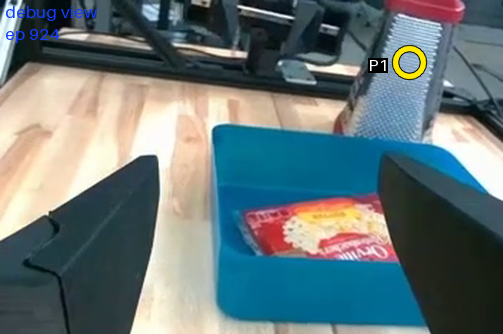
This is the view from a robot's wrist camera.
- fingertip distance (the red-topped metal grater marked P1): 44.5cm
